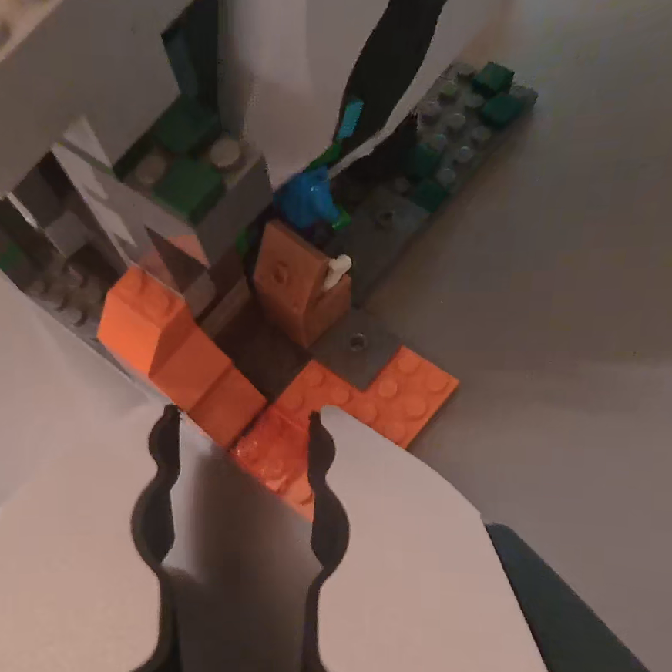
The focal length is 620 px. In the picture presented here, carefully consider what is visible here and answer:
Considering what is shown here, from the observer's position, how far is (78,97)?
3.35 inches

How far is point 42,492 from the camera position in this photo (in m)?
0.089

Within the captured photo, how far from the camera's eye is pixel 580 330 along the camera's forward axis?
0.161 meters

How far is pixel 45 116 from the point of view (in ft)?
0.269

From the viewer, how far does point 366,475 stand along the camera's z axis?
0.335ft

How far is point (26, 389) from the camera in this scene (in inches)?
6.34

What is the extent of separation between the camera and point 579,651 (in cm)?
7.3
